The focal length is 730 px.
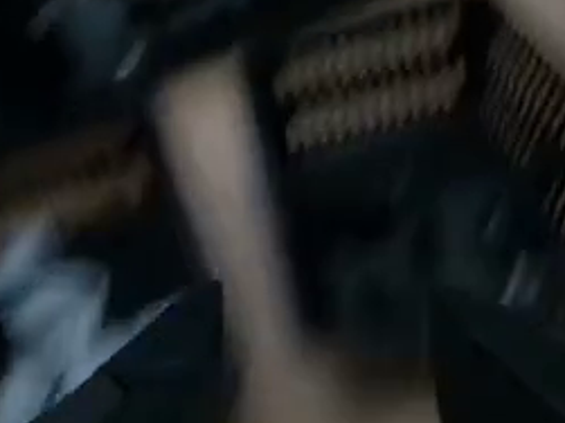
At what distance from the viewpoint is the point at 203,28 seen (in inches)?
14.74

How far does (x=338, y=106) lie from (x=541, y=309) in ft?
0.414

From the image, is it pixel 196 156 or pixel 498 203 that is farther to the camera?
pixel 196 156

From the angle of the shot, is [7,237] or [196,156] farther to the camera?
[196,156]

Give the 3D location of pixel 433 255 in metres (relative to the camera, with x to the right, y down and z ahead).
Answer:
(0.054, 0.015, 0.260)

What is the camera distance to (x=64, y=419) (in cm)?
6.5

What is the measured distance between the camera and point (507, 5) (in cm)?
27.3

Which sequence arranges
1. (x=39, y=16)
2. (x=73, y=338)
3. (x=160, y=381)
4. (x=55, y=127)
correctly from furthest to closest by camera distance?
(x=39, y=16)
(x=55, y=127)
(x=73, y=338)
(x=160, y=381)

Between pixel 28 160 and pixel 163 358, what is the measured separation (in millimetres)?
224

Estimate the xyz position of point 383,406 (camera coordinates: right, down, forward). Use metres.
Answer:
(0.031, 0.060, 0.227)

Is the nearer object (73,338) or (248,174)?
(73,338)

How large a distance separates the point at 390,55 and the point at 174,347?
0.237m

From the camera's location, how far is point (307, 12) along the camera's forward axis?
0.389 m

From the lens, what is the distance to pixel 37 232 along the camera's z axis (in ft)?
0.977

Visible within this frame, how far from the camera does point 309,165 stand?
305mm

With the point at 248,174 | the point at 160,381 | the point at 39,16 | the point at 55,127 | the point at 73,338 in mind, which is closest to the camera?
the point at 160,381

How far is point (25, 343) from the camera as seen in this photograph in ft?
0.850

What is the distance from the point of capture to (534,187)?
0.270 meters

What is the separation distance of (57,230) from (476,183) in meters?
0.169

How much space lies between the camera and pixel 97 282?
0.280 metres

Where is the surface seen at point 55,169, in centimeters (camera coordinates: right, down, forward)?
(-8.9, -1.7, 28.7)

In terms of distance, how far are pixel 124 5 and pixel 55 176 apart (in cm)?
13.4

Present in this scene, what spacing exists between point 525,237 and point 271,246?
0.095m
